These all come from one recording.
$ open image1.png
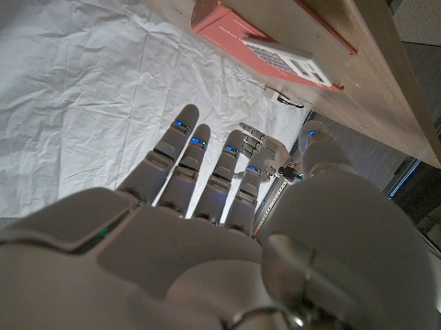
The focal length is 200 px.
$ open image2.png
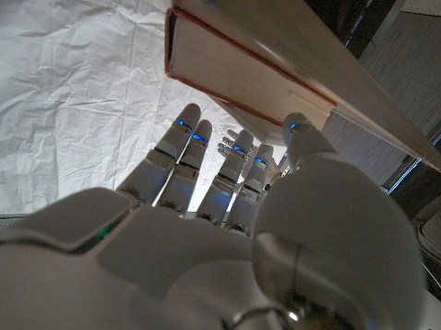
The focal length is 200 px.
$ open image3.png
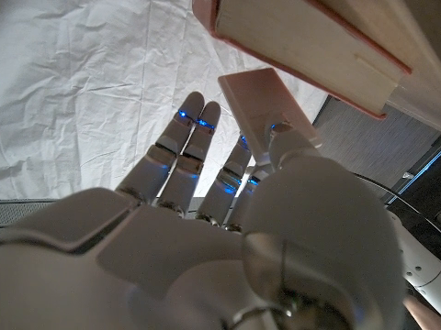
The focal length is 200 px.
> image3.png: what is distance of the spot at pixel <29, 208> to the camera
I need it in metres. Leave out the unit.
1.564
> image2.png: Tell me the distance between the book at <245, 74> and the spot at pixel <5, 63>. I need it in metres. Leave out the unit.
0.776
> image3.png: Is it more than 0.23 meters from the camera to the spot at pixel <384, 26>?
No
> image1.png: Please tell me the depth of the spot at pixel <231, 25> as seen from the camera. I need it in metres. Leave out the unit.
0.208
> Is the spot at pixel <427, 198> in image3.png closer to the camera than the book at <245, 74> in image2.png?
No
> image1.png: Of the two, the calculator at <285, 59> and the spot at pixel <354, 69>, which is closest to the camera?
calculator at <285, 59>
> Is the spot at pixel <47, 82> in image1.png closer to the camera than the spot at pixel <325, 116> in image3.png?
Yes
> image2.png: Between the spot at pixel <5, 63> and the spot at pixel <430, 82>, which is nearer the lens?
spot at pixel <5, 63>
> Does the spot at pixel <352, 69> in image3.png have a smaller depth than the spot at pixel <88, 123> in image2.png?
Yes
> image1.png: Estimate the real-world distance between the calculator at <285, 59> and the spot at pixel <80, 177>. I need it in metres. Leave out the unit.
0.915
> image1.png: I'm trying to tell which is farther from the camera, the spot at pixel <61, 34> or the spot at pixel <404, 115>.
spot at pixel <61, 34>
